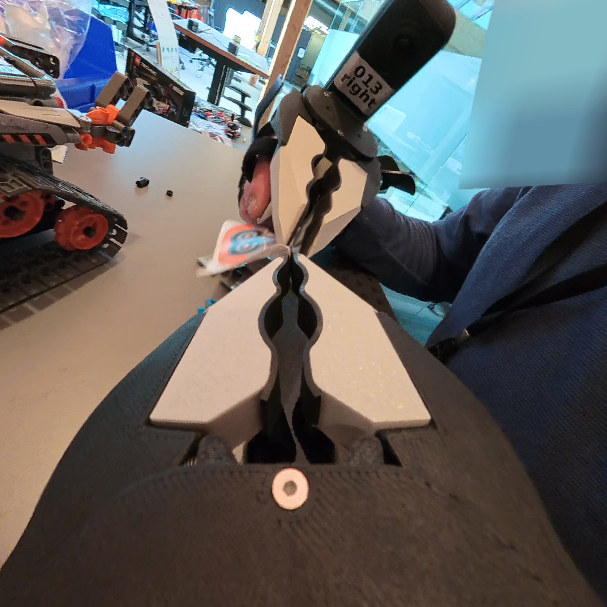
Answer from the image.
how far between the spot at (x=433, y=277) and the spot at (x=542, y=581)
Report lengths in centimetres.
about 39.9cm
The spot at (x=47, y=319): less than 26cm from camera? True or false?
true
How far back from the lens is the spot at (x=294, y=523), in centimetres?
about 4.7cm
